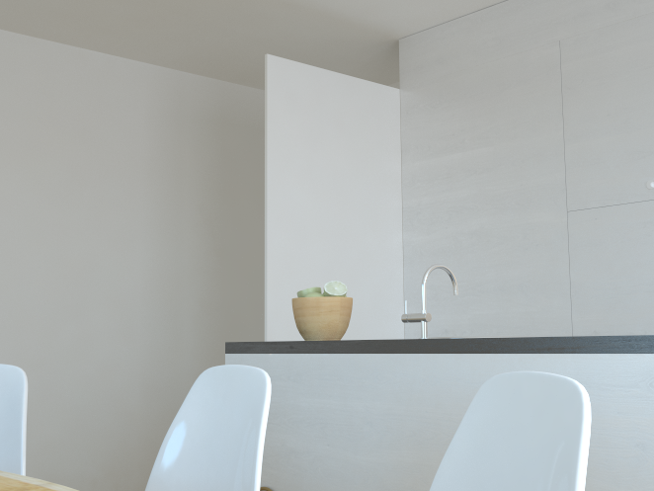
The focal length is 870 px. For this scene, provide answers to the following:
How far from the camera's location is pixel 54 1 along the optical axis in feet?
14.9

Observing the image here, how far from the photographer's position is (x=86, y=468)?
16.6ft

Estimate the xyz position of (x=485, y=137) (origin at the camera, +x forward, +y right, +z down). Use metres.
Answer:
(4.55, 0.83, -0.57)

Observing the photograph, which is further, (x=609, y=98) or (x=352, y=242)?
(x=352, y=242)

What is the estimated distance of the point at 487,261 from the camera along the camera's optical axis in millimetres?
4489

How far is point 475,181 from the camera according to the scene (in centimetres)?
458

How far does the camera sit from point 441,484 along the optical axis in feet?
4.22

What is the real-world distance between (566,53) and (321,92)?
50.6 inches

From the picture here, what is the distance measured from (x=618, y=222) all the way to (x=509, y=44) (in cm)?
115

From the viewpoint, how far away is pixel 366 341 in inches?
99.9

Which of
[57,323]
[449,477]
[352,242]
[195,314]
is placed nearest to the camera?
[449,477]

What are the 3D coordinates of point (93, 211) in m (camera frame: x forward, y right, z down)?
(5.22, -1.37, -0.20)

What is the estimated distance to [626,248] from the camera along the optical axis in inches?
153

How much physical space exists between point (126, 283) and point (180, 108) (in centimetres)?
119

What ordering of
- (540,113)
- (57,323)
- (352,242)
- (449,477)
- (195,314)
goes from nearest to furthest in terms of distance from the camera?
(449,477) < (540,113) < (352,242) < (57,323) < (195,314)

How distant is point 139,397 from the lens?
5.31 m

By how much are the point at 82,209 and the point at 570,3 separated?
2954 mm

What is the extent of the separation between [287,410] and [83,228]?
2.78 metres

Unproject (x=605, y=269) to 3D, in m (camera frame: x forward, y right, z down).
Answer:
(3.97, 1.28, 0.11)

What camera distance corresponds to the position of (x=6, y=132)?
4923 mm

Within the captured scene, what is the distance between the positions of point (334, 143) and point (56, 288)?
5.88 feet

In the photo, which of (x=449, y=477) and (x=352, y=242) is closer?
(x=449, y=477)

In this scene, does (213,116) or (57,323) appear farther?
(213,116)
